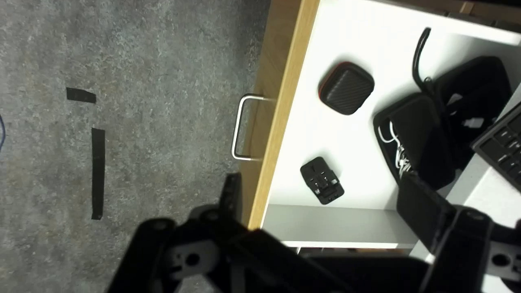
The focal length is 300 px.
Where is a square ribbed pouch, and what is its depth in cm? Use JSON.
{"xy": [348, 89], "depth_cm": 44.5}
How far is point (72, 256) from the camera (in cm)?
154.0
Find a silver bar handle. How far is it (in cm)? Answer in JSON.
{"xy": [237, 126], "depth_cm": 43.6}
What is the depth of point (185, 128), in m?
1.264
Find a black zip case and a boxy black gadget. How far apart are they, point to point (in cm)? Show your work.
Black zip case: at (411, 126), depth: about 48.5 cm
Boxy black gadget: at (321, 181), depth: about 51.9 cm
Difference across the image: about 16.7 cm
Depth difference = 51.9 - 48.5 = 3.4 cm
Total distance = sqrt(difference across the image^2 + depth difference^2) = sqrt(16.7^2 + 3.4^2) = 17.0 cm
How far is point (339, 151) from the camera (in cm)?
53.1
